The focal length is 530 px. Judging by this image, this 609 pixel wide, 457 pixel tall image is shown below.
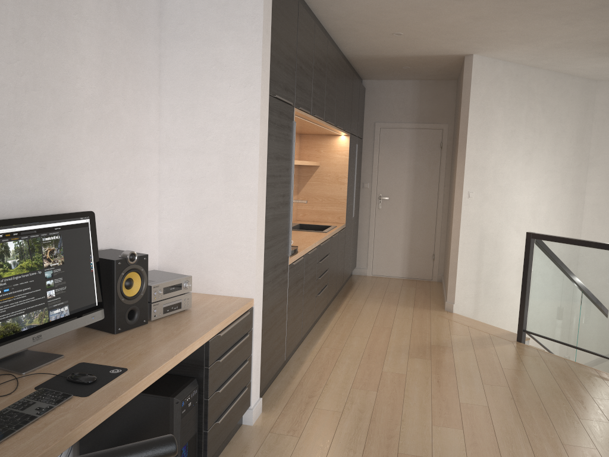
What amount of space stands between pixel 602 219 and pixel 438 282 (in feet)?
7.17

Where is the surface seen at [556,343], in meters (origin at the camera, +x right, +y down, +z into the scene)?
(2.44, 1.11, 5.10)

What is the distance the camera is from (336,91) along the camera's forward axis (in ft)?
16.6

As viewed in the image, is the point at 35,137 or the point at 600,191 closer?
the point at 35,137

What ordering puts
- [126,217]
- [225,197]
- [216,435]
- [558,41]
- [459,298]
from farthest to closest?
[459,298], [558,41], [225,197], [126,217], [216,435]

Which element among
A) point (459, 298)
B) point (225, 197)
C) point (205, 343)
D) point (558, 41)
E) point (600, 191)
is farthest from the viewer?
point (600, 191)

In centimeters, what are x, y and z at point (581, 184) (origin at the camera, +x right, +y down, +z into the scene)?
(349, -55, 664)

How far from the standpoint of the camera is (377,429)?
3.07 m

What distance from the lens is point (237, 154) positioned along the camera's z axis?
2915 mm

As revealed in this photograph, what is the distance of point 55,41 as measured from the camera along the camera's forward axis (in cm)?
214

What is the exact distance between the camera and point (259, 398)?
3192 mm

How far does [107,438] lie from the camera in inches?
90.1

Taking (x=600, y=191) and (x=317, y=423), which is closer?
(x=317, y=423)

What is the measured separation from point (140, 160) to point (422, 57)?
12.4 ft

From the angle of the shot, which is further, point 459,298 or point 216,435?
point 459,298

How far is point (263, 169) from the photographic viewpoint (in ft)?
9.80

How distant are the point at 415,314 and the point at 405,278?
5.99 ft

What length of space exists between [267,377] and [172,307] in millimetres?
1049

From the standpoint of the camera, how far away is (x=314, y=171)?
6235 millimetres

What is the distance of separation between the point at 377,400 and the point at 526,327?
2.02 metres

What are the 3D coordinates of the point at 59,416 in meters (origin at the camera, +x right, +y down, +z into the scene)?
(-0.72, 0.55, 1.55)

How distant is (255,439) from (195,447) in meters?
0.58

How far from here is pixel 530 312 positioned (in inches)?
185
